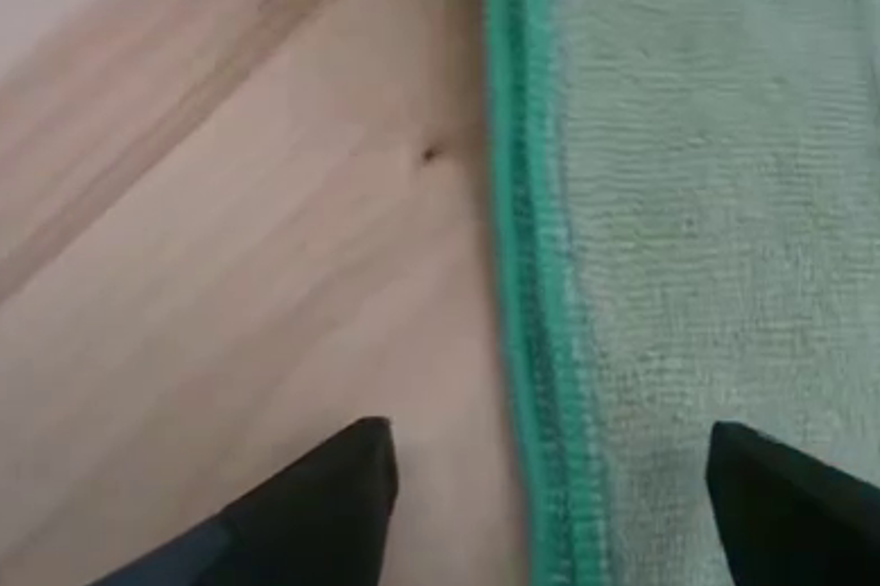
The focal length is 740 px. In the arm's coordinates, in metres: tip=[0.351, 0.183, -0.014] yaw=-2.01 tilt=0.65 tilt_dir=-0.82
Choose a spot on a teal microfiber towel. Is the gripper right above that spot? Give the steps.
Teal microfiber towel: pixel (842, 132)
Going straight down, the gripper lands at: (541, 469)
Error right in the picture ≈ 0.057 m
Error up in the picture ≈ 0.061 m
Picture right, in the arm's axes = (cos(yaw), sin(yaw)) = (cos(-2.01), sin(-2.01)) = (-0.425, -0.905)
Picture up, in the arm's axes = (-sin(yaw), cos(yaw)) = (0.905, -0.425)
Move = error right × picture right + error up × picture up = 0.057 × (-0.425, -0.905) + 0.061 × (0.905, -0.425) = (0.031, -0.078) m
Goal = tip + move = (0.351, 0.183) + (0.031, -0.078) = (0.382, 0.105) m
Length of the move = √(0.031² + (-0.078)²) = 0.084 m
Lined up (within 0.02 m)? 0.084 ≥ 0.02, so no
